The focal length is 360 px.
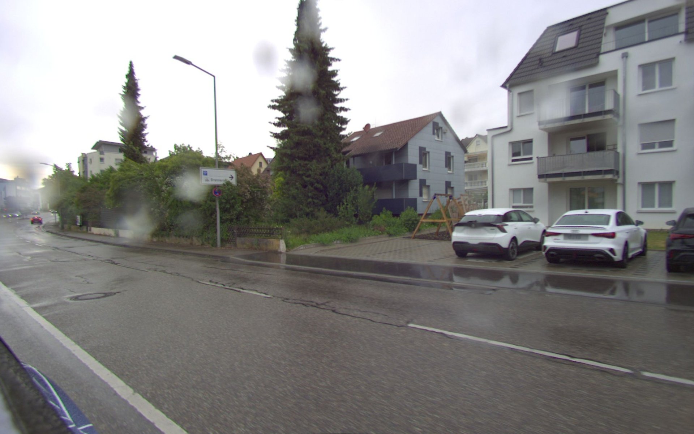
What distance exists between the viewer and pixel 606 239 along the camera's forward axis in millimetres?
8504

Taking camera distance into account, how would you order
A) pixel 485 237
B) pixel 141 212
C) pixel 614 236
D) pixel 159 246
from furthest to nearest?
pixel 141 212
pixel 159 246
pixel 485 237
pixel 614 236

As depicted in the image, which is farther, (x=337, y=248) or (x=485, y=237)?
(x=337, y=248)

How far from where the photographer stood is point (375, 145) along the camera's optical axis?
3125 centimetres

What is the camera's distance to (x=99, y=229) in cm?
3389

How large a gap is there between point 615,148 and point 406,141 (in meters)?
13.5

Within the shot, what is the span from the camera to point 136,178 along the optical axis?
22.0 m

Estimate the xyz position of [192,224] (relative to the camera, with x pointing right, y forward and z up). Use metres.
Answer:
(-8.22, 19.94, -0.45)

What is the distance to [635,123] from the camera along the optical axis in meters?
17.7

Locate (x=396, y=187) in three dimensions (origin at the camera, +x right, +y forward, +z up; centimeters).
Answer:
(452, 2983, 224)

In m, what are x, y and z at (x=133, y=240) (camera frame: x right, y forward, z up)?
(-15.24, 26.48, -1.74)

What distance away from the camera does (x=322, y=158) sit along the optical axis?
24381mm

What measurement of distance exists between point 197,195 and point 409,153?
1678 centimetres

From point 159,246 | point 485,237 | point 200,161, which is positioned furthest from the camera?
point 200,161

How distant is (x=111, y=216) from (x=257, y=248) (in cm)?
2559

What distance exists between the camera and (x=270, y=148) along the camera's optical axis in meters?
29.6

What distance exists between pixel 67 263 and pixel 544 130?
946 inches

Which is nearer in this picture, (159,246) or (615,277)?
(615,277)

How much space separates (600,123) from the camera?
18.8 m

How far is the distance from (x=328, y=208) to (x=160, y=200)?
10.5m

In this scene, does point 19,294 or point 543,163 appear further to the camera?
point 543,163

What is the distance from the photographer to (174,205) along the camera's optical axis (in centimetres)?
2146

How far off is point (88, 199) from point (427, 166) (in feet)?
118
